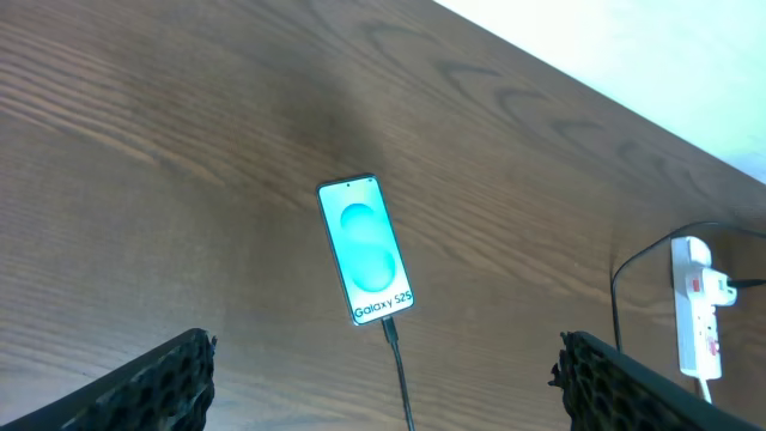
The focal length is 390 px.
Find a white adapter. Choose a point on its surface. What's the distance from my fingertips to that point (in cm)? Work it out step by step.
Where the fingertips would meet: pixel (382, 353), depth ≈ 9.5 cm
White adapter: pixel (700, 283), depth ≈ 54.6 cm
Ahead = object depth - fingertip depth = 54.6 - 9.5 = 45.1 cm
Right of the fingertips ≈ 44.7 cm
Down from the fingertips ≈ 6.1 cm
Distance = sqrt(ahead^2 + right^2 + down^2) = sqrt(45.1^2 + 44.7^2 + 6.1^2) = 63.8 cm
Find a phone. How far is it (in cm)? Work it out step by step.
Position in the image: (352, 204)
Opposite edges: (343, 180), (385, 315)
Size in the image = sqrt((385 - 343)^2 + (315 - 180)^2) = 141 px
Physical size ≈ 14.5 cm
Distance from the camera = focal length * physical size / size in the image = 390 * 14.5 / 141 = 40.1 cm
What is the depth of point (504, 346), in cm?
44.7
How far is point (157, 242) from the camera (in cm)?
33.4
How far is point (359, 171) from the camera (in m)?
0.428
